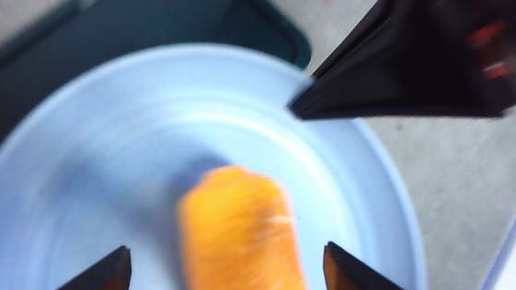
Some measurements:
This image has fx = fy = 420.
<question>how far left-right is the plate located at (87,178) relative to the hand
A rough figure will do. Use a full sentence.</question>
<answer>The off-center distance of the plate located at (87,178) from the gripper centerline is 7 cm left.</answer>
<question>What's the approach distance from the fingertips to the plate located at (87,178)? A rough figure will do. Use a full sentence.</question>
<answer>The plate located at (87,178) lies ahead of the gripper tips, along the gripper axis, by 9 cm.</answer>
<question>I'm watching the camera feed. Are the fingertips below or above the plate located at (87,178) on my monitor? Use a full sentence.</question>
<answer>The fingertips appear below the plate located at (87,178) in the shot.</answer>
